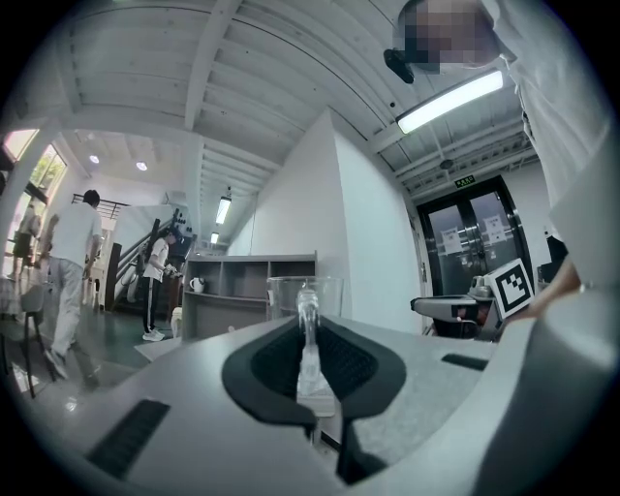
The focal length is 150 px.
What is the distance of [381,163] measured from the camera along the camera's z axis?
1.734m

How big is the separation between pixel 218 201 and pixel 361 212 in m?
3.259

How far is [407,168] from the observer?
6.401ft

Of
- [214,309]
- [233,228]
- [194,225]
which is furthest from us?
[233,228]

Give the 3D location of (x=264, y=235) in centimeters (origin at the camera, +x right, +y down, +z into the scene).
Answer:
(-59.2, -13.4, 189.0)

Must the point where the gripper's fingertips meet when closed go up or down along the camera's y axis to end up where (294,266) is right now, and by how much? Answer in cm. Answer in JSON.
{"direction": "down", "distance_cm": 7.5}

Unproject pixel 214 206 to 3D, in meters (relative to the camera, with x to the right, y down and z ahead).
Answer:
(-2.301, -0.949, 3.123)

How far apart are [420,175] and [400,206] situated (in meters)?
1.268

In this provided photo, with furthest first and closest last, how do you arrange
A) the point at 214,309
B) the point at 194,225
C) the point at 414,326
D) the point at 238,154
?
1. the point at 194,225
2. the point at 238,154
3. the point at 414,326
4. the point at 214,309

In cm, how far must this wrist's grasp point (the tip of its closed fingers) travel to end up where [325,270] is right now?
76.9

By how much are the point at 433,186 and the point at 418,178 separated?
0.381 m

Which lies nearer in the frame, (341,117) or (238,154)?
(341,117)

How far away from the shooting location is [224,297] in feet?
2.460

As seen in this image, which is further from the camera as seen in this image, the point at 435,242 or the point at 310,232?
the point at 435,242

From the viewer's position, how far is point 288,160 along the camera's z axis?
181.2 centimetres

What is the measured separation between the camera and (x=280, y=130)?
1521mm

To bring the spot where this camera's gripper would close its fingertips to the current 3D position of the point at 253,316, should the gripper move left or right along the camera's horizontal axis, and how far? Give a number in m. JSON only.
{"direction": "left", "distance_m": 0.361}

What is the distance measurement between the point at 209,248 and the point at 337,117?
526.9cm

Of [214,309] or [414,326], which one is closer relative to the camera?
[214,309]

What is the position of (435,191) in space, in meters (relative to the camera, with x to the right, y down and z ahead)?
(2.517, -1.096, 2.296)

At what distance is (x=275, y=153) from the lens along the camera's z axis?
1.844 metres

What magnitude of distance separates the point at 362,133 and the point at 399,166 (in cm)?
95.3

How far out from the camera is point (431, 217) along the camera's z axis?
2.570 m

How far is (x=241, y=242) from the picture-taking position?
3.116 metres

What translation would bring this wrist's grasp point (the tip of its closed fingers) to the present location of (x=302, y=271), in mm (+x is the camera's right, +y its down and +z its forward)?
(-50, 102, 761)

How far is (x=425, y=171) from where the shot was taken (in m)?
2.061

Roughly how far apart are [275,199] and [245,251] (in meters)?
1.308
